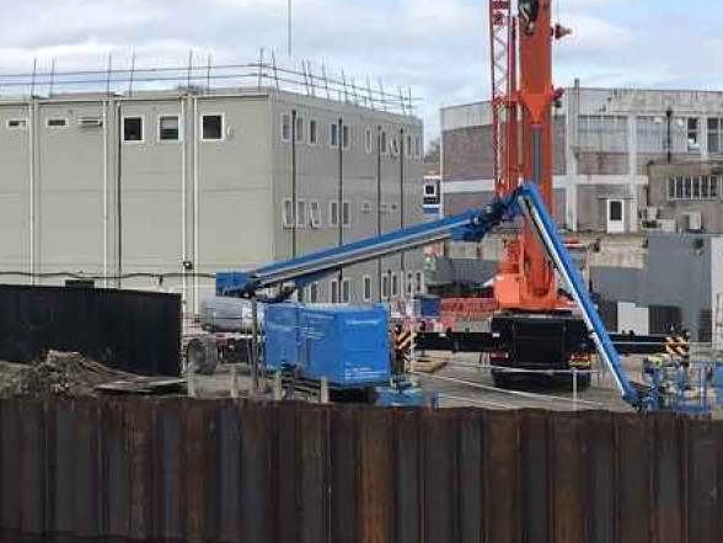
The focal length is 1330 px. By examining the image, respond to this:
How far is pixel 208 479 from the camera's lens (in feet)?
78.6

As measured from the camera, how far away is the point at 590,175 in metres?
70.5

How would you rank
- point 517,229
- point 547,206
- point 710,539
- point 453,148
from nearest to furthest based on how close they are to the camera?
point 710,539 < point 547,206 < point 517,229 < point 453,148

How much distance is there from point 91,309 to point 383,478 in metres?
9.53

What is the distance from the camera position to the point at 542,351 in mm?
28760

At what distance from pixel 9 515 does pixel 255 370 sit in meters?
6.37

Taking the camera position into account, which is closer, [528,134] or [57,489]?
[57,489]

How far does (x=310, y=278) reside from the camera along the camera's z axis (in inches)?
1299

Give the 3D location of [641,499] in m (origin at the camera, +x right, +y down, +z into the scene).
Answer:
(4.55, 3.70, 21.61)

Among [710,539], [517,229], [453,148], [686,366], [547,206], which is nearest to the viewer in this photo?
[710,539]

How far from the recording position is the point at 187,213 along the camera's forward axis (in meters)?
42.5

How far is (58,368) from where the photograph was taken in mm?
27986

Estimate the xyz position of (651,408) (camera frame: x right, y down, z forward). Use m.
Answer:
(5.39, 2.54, 24.73)

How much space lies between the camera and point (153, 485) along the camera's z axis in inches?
955

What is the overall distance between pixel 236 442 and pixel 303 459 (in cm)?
127

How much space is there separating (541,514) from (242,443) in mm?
5411

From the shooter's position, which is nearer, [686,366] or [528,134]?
[686,366]

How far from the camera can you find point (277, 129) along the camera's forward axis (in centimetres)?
4193

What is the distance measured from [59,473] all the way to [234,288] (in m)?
8.90

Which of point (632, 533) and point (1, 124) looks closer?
point (632, 533)

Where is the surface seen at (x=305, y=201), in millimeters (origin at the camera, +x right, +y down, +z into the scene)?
(-1859, -2328, 44088)

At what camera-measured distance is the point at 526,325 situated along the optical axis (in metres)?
28.6

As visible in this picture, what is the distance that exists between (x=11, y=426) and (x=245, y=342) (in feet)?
32.6
